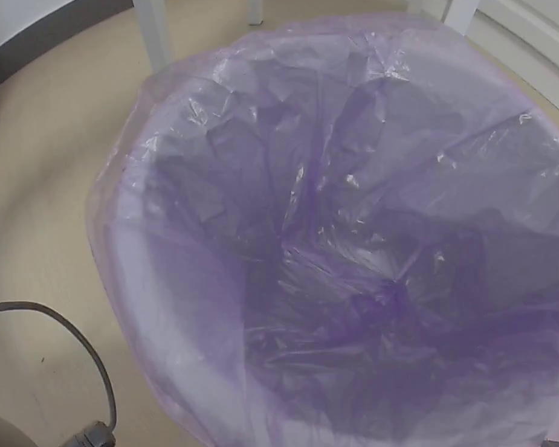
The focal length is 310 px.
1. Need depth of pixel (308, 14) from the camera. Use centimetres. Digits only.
72.0
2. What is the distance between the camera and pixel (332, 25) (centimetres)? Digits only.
18.0
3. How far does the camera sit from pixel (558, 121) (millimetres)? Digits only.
518
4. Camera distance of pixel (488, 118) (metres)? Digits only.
0.153
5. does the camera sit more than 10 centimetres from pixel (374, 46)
yes
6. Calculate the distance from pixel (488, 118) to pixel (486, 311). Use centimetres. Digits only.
12.0
